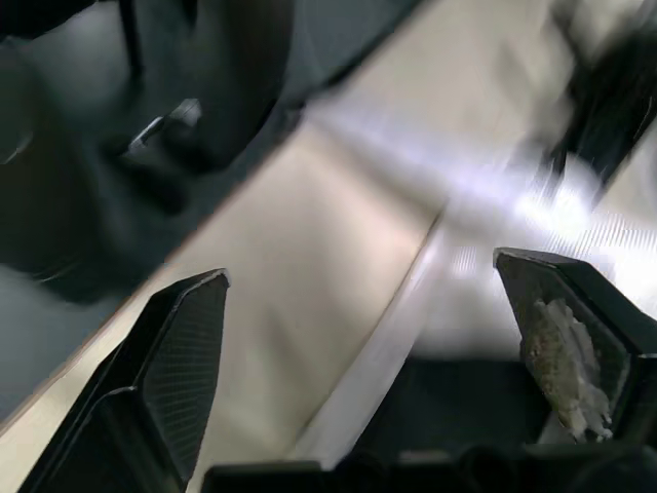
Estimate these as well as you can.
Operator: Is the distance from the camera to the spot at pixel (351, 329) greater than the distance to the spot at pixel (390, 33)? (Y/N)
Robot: N
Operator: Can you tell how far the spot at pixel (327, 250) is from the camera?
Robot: Approx. 16.1 centimeters
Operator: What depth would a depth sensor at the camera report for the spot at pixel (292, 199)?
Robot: Approx. 15.6 centimeters
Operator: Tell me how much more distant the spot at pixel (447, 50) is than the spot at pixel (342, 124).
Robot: Approx. 3.8 centimeters
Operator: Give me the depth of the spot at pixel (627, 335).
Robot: Approx. 5.9 centimeters
